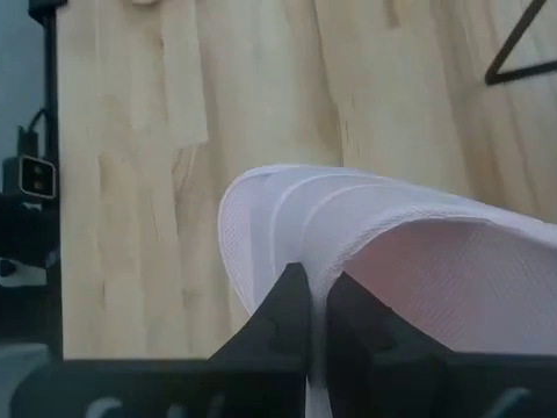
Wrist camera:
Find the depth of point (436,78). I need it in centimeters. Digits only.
37.2

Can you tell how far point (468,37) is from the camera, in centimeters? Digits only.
37.2

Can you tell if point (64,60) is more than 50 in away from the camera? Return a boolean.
False

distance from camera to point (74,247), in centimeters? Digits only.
43.0

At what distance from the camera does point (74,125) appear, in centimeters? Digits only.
46.0

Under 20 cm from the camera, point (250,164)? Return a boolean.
False

